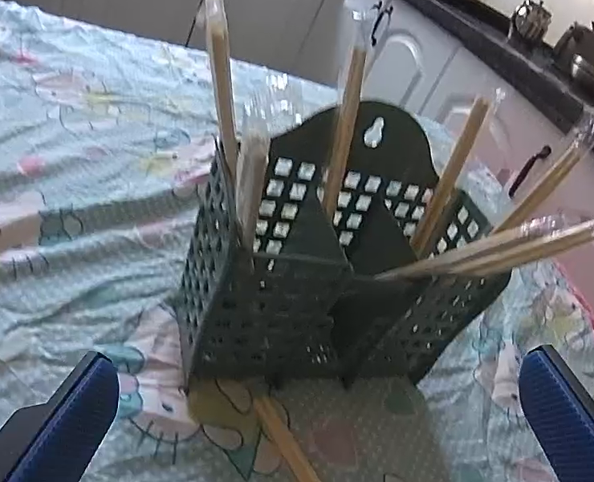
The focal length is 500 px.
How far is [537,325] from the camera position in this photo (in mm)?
446

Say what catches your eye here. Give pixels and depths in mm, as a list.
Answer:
- green basket (306,289): 241 mm

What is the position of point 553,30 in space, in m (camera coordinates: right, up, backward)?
(0.817, 0.668, -1.327)

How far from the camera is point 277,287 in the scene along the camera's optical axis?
0.234 m

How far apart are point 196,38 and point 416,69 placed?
88.0 centimetres

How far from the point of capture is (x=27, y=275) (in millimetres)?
276

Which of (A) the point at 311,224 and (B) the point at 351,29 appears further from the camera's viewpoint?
(B) the point at 351,29

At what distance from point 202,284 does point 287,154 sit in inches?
3.28

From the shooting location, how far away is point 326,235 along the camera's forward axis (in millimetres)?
257

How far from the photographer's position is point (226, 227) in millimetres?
221

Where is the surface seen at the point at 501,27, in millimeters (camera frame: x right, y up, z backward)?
(584, 611, -1242)

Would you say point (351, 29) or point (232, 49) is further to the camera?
point (232, 49)

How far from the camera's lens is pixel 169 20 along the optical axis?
1.539 metres

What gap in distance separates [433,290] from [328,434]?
105mm

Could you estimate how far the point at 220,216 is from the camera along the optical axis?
231 mm

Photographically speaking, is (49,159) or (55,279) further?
(49,159)

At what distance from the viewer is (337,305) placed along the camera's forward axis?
0.260m

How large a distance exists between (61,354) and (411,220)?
9.21 inches
